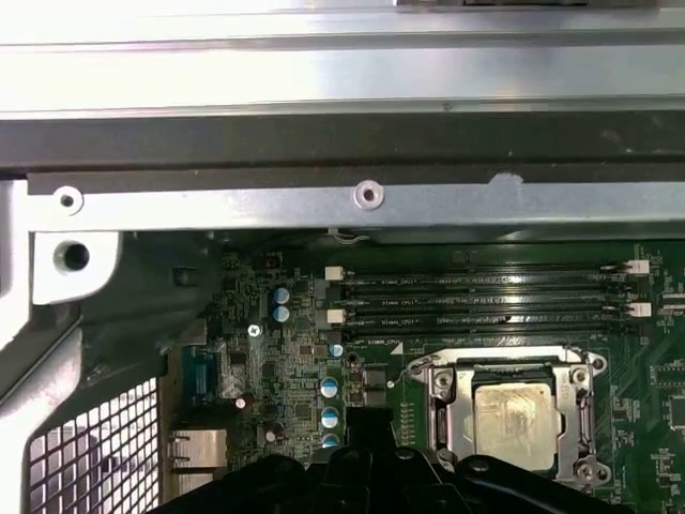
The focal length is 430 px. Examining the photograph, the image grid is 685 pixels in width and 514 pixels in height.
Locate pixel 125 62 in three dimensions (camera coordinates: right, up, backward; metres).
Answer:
(-0.125, 0.116, -0.245)

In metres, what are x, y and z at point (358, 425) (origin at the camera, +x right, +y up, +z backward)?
(0.006, -0.054, -0.139)

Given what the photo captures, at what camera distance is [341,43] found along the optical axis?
24.8 cm

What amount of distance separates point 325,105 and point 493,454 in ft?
0.682

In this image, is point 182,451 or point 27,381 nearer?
point 27,381

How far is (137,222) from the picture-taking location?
70 millimetres

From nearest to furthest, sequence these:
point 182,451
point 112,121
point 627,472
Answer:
1. point 112,121
2. point 182,451
3. point 627,472

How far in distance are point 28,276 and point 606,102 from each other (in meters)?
0.294

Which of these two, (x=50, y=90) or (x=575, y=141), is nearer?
(x=575, y=141)

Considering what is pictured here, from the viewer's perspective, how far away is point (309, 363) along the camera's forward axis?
0.708 ft

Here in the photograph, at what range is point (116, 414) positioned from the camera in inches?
5.76

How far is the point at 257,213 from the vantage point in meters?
0.070

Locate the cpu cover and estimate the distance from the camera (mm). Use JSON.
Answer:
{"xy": [454, 420], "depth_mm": 209}

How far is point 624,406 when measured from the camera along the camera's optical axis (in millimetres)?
216

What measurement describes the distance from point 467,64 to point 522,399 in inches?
7.47

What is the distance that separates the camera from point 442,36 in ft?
0.817

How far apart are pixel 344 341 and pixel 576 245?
0.129 metres

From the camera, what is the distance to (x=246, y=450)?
0.699ft
